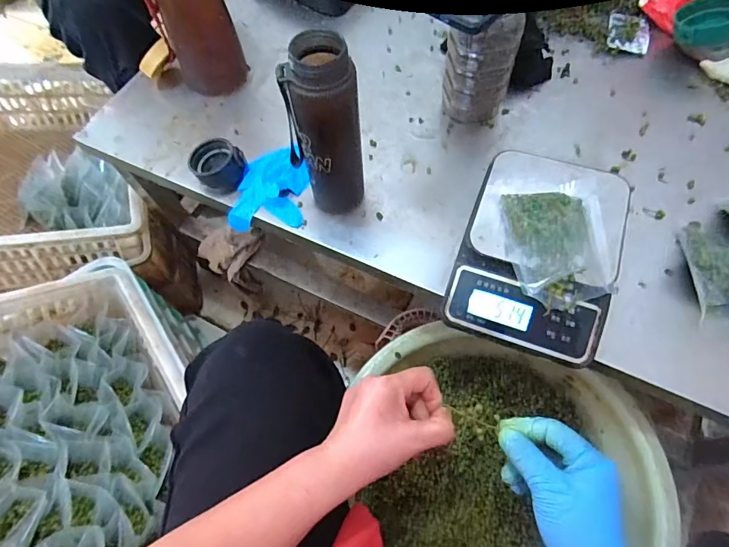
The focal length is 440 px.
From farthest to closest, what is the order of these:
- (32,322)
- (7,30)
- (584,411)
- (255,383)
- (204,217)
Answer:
(7,30)
(204,217)
(32,322)
(584,411)
(255,383)

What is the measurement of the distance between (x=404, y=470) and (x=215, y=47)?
603 mm

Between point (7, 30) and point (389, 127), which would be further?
point (7, 30)

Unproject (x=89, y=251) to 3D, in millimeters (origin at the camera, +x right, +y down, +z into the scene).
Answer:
(-476, -39, 760)

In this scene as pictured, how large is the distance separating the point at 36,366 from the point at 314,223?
0.424m

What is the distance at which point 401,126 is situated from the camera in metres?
0.593

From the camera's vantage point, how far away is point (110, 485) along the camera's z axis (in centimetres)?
53.5

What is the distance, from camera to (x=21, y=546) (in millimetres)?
495

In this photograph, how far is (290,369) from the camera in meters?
0.468

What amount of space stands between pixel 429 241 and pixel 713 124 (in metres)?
0.409

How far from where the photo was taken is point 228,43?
0.605 metres

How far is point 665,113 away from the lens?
0.579m

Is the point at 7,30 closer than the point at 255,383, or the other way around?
the point at 255,383

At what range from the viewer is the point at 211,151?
1.808 feet

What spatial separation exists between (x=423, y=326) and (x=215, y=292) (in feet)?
1.941

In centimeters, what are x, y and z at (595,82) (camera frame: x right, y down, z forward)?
(32.3, -26.7, 61.3)

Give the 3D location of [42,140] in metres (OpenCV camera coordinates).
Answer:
(-0.719, -0.297, 0.981)

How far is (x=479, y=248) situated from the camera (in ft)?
1.463

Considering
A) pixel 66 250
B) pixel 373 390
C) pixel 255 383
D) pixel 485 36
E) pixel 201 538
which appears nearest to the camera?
pixel 201 538

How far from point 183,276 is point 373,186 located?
555 mm

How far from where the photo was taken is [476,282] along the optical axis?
453 mm

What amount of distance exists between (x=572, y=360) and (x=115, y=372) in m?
0.610

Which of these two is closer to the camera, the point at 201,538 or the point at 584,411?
the point at 201,538
